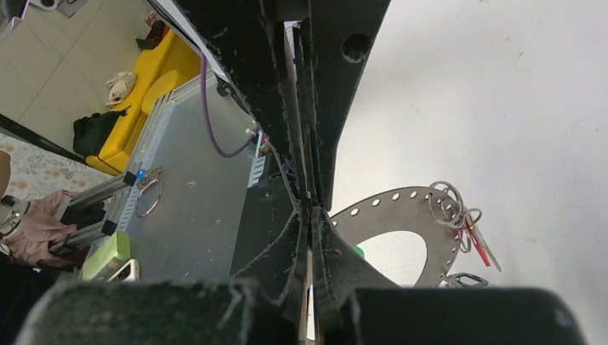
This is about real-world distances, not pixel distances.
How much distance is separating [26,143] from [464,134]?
2568 mm

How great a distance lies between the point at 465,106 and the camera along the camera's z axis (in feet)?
1.397

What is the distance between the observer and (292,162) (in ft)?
0.449

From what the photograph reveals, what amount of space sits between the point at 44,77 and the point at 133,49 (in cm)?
79.2

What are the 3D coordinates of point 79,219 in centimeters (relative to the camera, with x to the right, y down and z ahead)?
(-55.5, 11.6, 91.9)

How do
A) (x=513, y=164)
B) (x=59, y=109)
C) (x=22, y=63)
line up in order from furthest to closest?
(x=59, y=109) → (x=22, y=63) → (x=513, y=164)

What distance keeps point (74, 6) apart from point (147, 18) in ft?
9.111

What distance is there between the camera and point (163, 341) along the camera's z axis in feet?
0.100

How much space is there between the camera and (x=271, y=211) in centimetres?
52.3

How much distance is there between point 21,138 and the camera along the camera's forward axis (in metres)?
2.213

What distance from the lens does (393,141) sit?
1.518 ft

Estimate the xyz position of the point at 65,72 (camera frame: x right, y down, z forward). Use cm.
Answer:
(-161.8, -67.7, 252.3)

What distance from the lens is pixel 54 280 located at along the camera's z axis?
92.7cm

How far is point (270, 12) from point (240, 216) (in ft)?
1.602

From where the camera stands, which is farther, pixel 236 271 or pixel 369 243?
pixel 236 271

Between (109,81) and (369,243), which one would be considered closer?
(369,243)

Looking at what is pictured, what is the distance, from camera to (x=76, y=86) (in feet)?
8.444

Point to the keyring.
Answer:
(467, 218)
